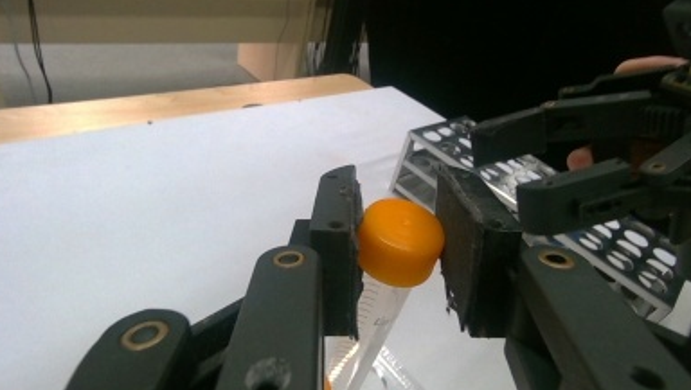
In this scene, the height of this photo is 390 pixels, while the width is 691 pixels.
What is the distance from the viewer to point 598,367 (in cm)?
4.0

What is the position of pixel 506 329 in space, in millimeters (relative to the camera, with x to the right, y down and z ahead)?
(28, 23, 66)

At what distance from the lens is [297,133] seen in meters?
0.48

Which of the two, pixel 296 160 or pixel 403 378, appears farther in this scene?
pixel 296 160

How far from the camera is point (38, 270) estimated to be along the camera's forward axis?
25.8cm

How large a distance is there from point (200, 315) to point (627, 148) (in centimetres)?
27.0

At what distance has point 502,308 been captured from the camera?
0.218 feet

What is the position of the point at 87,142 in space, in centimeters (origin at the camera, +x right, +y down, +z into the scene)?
(-24.3, -4.9, 37.3)

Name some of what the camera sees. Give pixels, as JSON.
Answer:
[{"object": "clear tube", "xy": [371, 324]}]

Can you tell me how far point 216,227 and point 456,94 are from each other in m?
1.14

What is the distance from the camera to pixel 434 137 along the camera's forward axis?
0.38m

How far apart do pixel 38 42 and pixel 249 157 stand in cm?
129.8

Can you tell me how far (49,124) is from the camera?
41.4 cm

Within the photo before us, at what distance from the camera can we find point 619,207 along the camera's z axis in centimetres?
14.3

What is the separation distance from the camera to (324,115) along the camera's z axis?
1.744ft

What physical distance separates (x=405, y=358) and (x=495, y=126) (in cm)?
16.4

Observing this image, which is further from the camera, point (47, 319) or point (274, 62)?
point (274, 62)

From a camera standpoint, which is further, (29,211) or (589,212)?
(29,211)
